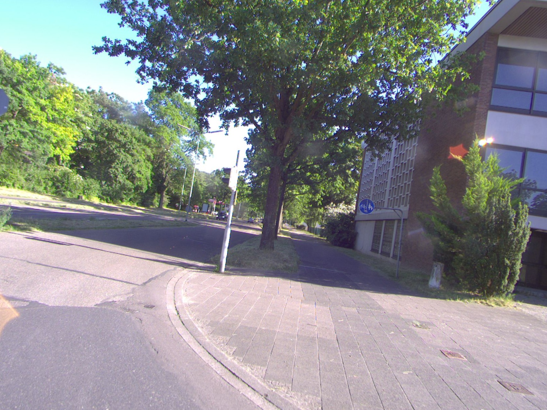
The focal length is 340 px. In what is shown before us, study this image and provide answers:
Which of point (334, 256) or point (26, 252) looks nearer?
point (26, 252)

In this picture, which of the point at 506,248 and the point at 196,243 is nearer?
the point at 506,248

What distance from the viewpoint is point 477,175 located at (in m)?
9.54

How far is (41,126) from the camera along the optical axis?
34960 mm

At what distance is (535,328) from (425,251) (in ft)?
26.5

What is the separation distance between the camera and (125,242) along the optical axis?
12.8 m

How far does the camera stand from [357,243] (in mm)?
30783

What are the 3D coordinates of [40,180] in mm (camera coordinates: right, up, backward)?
(-28577, 2914, -42023)

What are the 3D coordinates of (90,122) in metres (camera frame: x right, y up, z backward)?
(-26.29, 11.39, -49.20)

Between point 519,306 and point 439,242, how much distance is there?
2.71 m

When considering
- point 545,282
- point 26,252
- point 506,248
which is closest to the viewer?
point 26,252

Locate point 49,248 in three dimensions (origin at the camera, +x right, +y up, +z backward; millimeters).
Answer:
(-5896, -1098, -8952)

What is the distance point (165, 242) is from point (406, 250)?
40.4ft

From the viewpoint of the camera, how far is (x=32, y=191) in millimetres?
41001

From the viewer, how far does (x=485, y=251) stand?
31.2ft

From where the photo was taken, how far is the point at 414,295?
31.7 ft

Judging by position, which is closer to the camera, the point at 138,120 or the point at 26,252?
the point at 26,252

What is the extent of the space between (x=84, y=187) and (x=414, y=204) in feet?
147

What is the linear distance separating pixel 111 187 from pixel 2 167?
47.5 feet

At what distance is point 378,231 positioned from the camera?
24654mm

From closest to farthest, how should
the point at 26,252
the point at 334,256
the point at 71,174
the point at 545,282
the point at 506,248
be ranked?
the point at 26,252 → the point at 506,248 → the point at 545,282 → the point at 334,256 → the point at 71,174

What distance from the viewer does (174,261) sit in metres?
10.4

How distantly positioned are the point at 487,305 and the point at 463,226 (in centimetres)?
234
